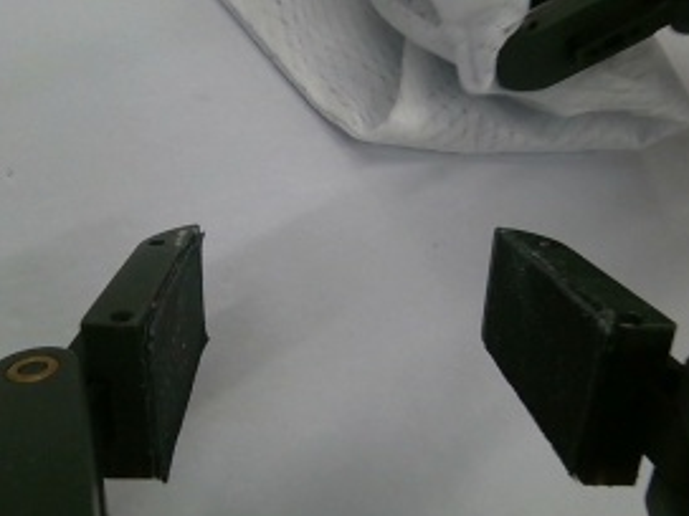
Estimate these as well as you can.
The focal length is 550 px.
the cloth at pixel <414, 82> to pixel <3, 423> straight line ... 15.1 cm.
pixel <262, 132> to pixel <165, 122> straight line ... 2.8 cm.
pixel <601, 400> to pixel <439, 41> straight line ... 12.2 cm.
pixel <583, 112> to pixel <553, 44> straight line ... 4.4 cm.
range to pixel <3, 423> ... 5.8 cm.
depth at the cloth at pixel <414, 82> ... 17.5 cm.
